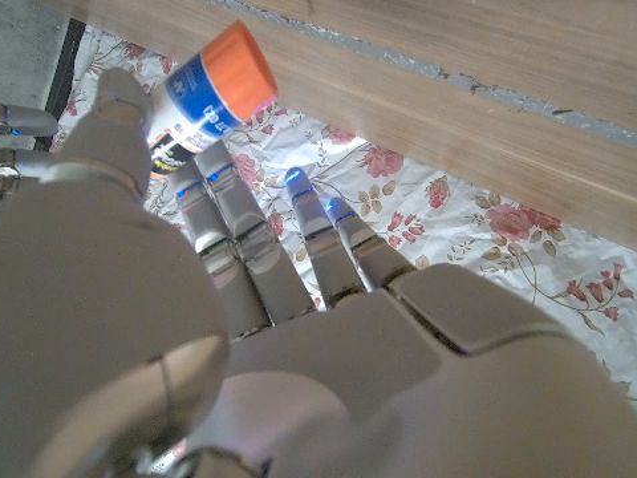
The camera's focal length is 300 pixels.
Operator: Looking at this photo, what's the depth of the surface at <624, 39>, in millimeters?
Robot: That's 157 mm.
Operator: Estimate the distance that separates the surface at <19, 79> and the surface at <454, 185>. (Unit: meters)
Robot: It comes to 0.93 m.
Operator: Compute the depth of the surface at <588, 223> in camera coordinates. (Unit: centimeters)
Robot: Depth: 42 cm.
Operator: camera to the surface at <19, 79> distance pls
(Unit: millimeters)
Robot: About 615 mm from the camera.
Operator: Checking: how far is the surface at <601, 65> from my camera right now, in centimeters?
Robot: Looks like 18 cm.
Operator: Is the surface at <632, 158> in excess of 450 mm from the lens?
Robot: no
